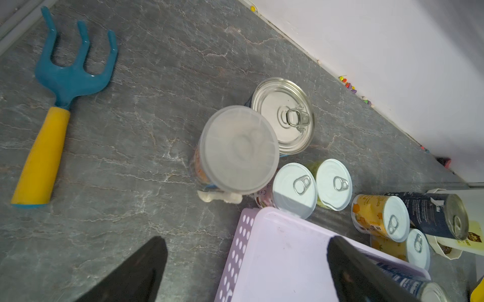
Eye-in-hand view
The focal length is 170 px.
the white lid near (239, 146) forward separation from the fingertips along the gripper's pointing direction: 5.4 cm
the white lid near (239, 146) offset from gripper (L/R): 0.4 cm to the left
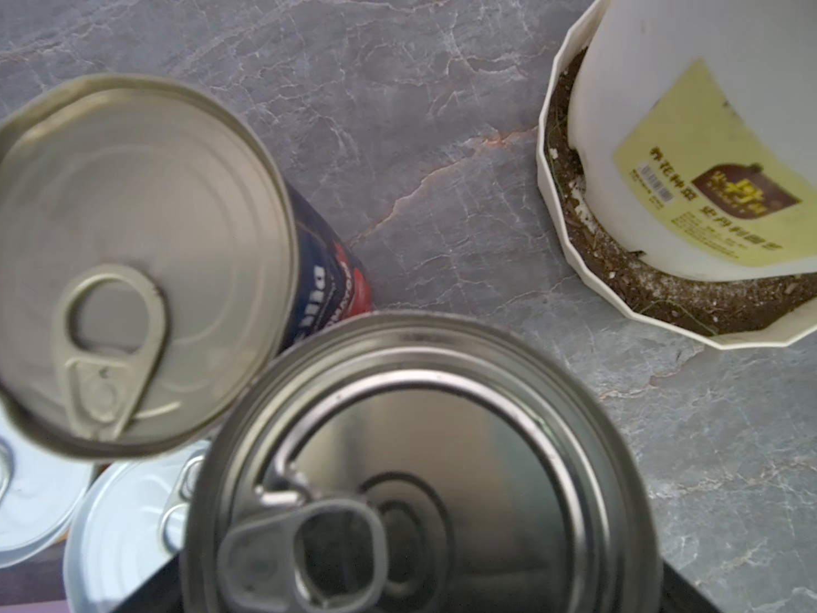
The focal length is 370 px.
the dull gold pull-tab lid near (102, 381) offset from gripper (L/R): 6.3 cm to the left
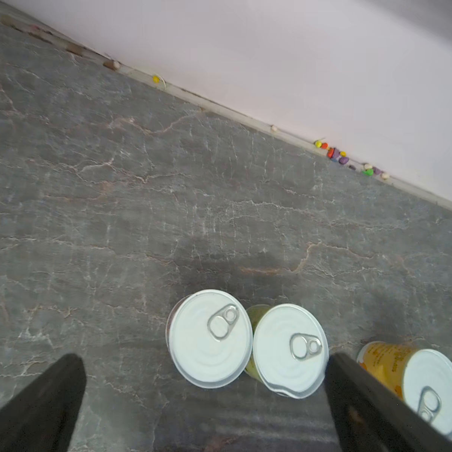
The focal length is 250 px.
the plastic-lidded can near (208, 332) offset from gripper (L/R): 0.7 cm to the right
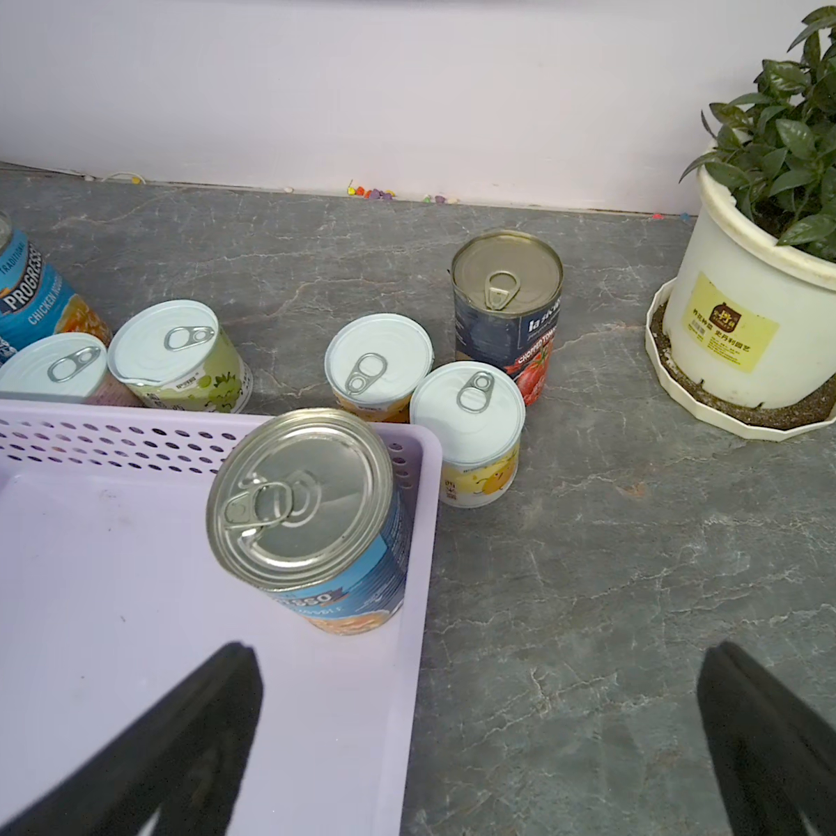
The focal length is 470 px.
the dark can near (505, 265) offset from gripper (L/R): 1.8 cm to the right
